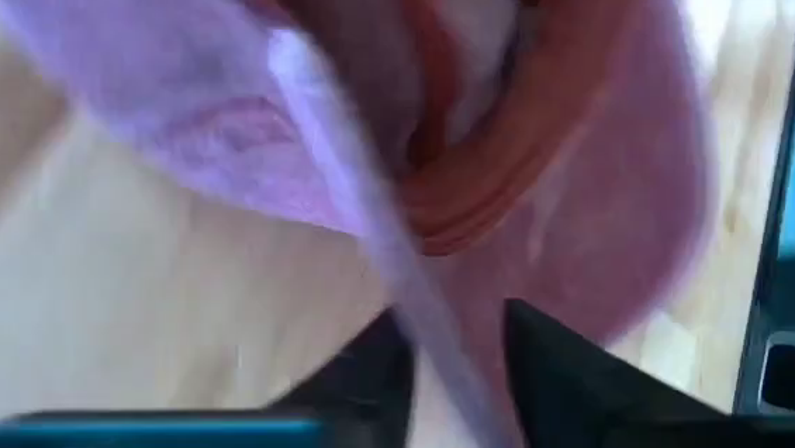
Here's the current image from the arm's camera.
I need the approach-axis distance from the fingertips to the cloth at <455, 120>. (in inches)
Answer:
2.2
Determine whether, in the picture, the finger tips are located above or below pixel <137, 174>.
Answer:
below
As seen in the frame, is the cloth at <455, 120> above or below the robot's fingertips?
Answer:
above
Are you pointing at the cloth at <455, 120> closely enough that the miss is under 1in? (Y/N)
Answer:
N
